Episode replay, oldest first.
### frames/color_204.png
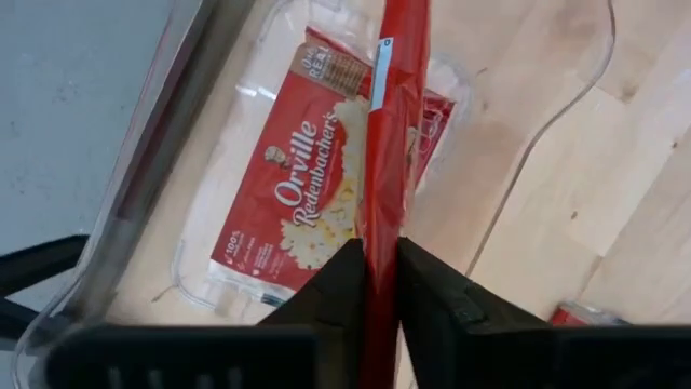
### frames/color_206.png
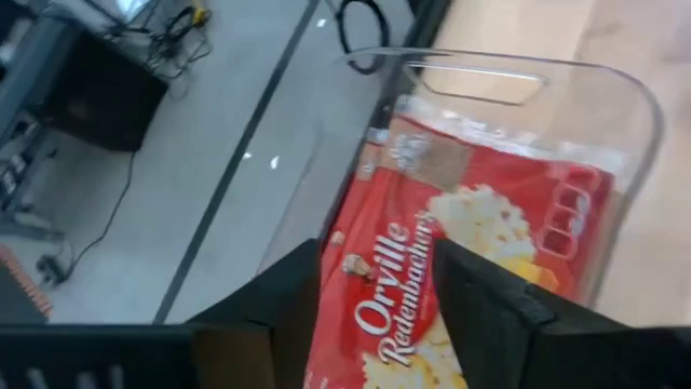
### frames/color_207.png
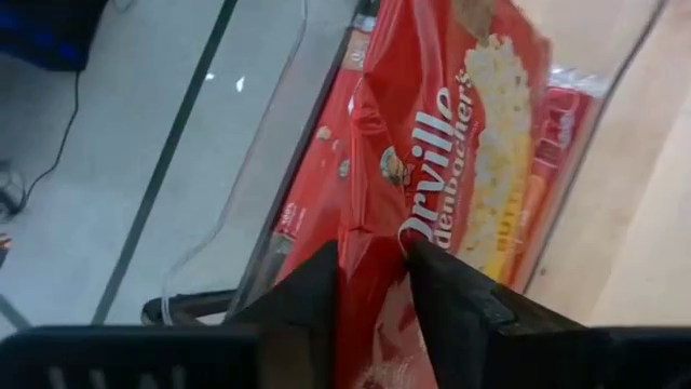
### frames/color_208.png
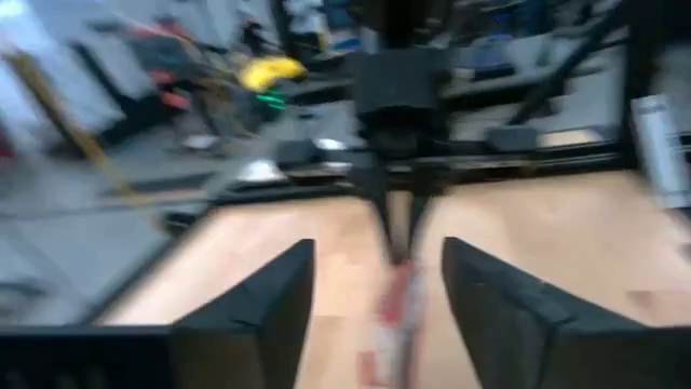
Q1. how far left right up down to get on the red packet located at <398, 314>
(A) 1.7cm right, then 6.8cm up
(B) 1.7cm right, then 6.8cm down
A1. B

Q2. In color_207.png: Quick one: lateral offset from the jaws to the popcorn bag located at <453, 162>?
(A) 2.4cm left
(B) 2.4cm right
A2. B

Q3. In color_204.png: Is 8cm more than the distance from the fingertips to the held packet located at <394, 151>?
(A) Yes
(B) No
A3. A

